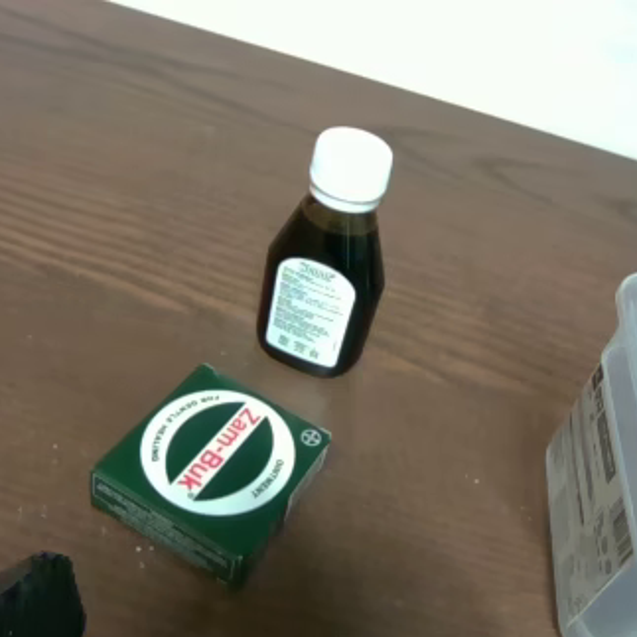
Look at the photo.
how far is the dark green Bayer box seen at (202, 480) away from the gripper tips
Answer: about 14.6cm
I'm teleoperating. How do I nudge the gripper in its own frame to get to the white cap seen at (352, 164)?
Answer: left by 0.6cm / up by 3.1cm / forward by 17.8cm
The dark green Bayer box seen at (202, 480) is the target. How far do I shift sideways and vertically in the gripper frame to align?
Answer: left by 5.9cm / down by 6.8cm
